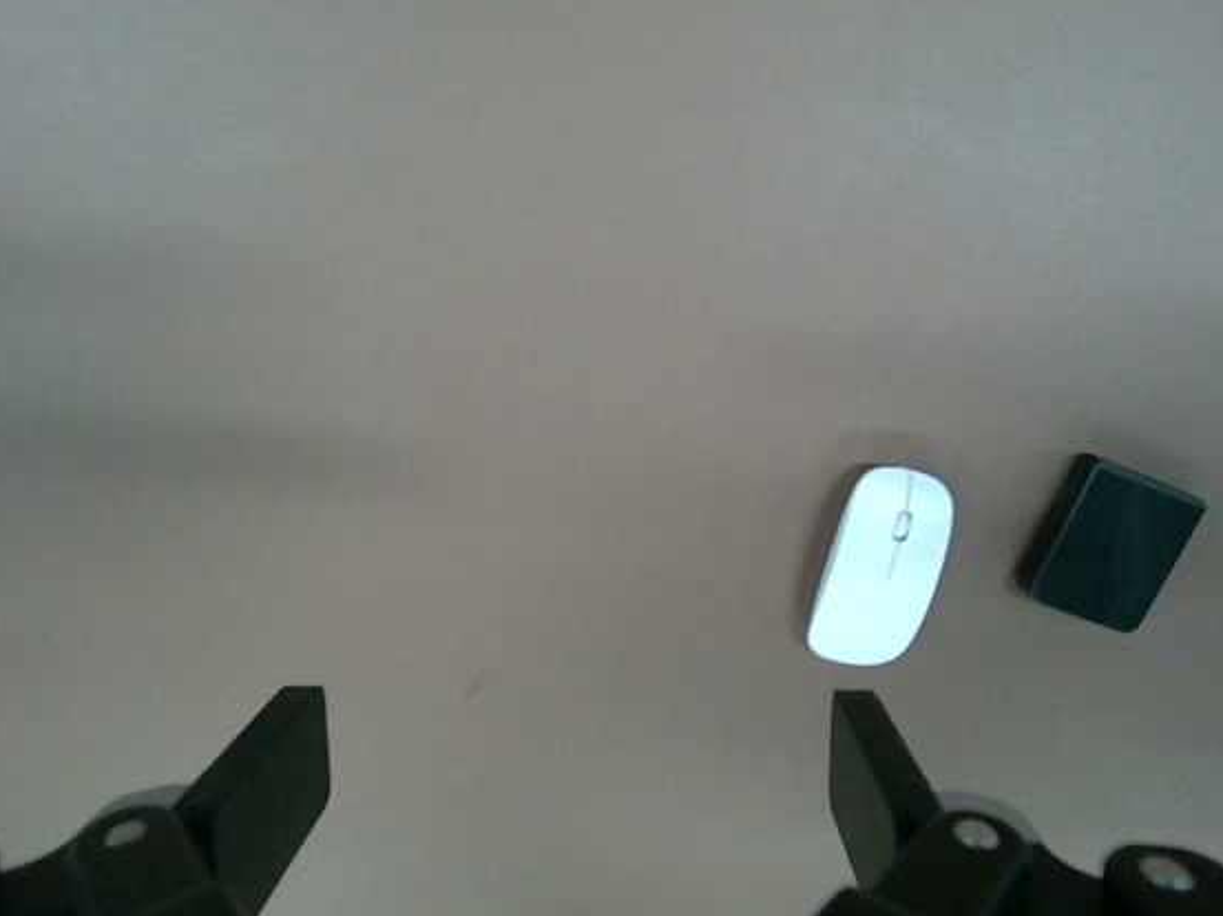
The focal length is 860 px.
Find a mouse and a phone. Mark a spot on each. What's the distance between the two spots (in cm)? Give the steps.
Mouse: pixel (885, 560), depth ≈ 43.7 cm
Phone: pixel (1113, 538), depth ≈ 45.4 cm
Difference in the image plane ≈ 12.8 cm
Depth difference = 45.4 − 43.7 = 1.7 cm
Distance = √(difference in the image plane² + depth difference²) = √(12.8² + 1.7²) = 12.9 cm
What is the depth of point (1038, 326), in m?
0.436
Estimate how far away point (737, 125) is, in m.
0.401
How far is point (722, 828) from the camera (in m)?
0.496
